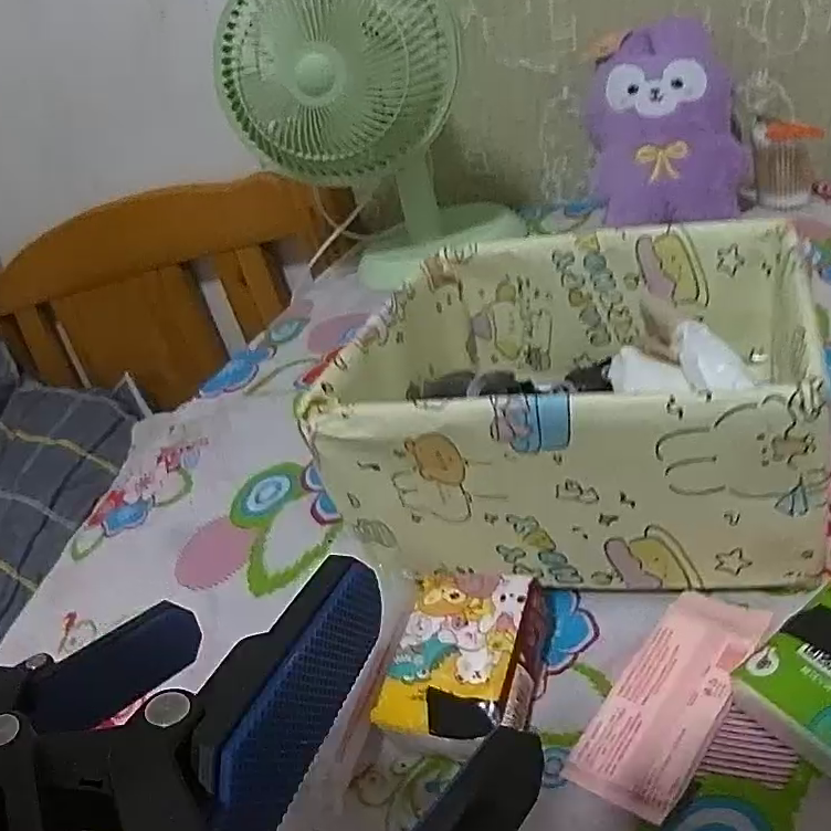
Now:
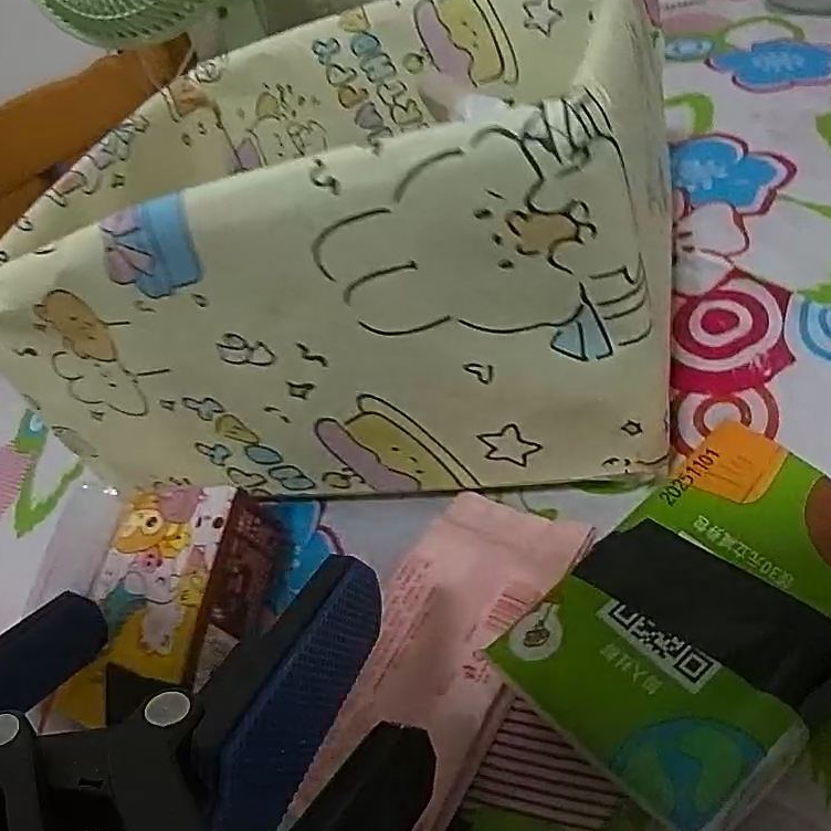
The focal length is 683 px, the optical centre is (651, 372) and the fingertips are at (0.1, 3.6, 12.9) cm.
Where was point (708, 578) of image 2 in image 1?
out of view
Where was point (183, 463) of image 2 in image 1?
[476, 557]
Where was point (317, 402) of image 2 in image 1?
[615, 528]
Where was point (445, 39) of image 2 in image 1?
[657, 268]
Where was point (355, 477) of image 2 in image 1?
[617, 577]
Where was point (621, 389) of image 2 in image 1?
[807, 532]
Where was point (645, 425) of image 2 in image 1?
[815, 553]
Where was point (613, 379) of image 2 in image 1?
[804, 526]
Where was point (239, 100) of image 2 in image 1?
[481, 282]
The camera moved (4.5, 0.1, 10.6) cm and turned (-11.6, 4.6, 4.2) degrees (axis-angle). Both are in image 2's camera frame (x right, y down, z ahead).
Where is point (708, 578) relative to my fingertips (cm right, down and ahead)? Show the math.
Same point in image 1: out of view, so can't triangulate
Estimated depth ≈ 11.8 cm
Right of the camera = (x - centre x) × depth / focal length = (708 - 651) × 11.8 / 683 = 1.0 cm
Down from the camera = (y - centre y) × depth / focal length = (578 - 372) × 11.8 / 683 = 3.6 cm
Offset = (right, down, depth) - fingertips = (1.0, 3.6, 11.8) - (0.1, 3.6, 12.9) = (0.9, 0.0, -1.1) cm
Is that point where the fingertips would close? yes
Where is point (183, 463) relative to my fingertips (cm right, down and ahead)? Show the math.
Same point in image 1: (476, 557)
Lens distortion: too large to triangulate
Estimated depth ≈ 15.9 cm
Right of the camera ≈ -13.2 cm
Down from the camera ≈ 2.6 cm
Offset = (right, down, depth) - fingertips = (-13.2, 2.6, 15.9) - (0.1, 3.6, 12.9) = (-13.3, -1.0, 3.0) cm
Is that point where the fingertips would close? no
